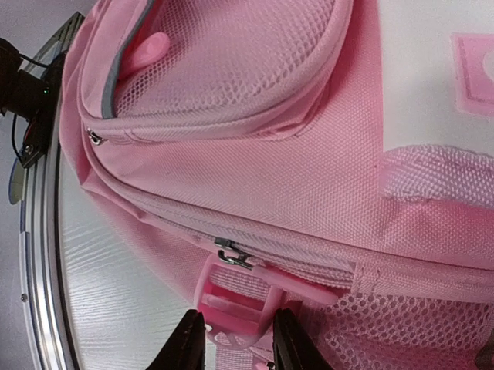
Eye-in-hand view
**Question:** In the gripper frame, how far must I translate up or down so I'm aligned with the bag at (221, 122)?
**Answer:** 7.0 centimeters up.

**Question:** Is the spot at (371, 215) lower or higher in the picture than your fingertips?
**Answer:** Higher.

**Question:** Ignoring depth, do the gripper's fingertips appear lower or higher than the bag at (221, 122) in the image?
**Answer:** Lower.

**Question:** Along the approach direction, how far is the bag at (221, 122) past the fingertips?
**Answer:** 1.5 centimeters forward.

